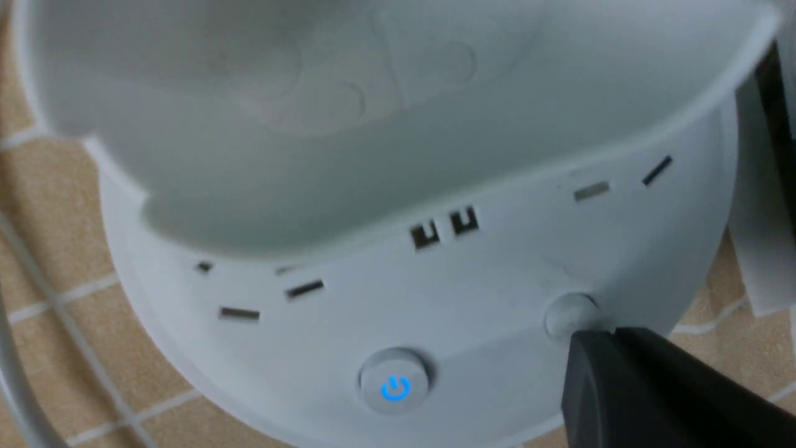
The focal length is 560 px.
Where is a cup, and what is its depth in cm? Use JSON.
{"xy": [373, 125], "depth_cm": 10.6}
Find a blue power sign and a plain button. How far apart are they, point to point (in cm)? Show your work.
Blue power sign: pixel (395, 382), depth ≈ 12.1 cm
Plain button: pixel (567, 313), depth ≈ 12.5 cm
Difference in the image plane ≈ 4.1 cm
Depth difference = 12.5 - 12.1 = 0.4 cm
Total distance = sqrt(difference in the image plane^2 + depth difference^2) = sqrt(4.1^2 + 0.4^2) = 4.1 cm
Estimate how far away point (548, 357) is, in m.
0.129
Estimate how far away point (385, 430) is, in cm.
12.8
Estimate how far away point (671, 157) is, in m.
0.119
